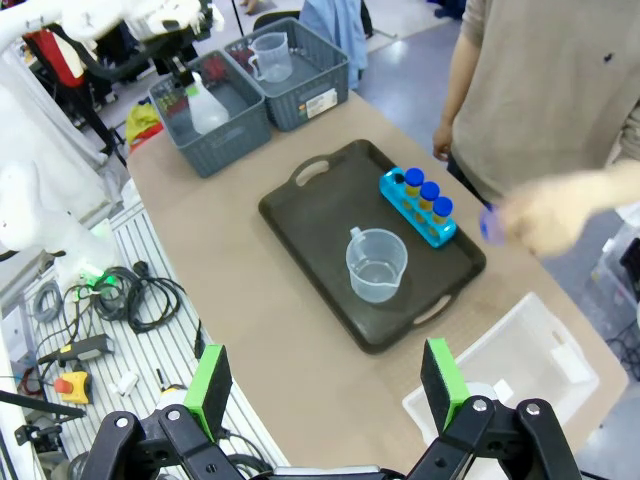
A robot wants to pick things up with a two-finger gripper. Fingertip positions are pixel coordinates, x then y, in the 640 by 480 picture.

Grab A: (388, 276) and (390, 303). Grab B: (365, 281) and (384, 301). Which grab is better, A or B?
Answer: A

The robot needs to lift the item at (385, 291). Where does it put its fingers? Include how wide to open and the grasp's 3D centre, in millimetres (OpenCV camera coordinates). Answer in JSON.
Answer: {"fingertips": [[346, 282], [400, 294]], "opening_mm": 88, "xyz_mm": [84, 66, 570]}

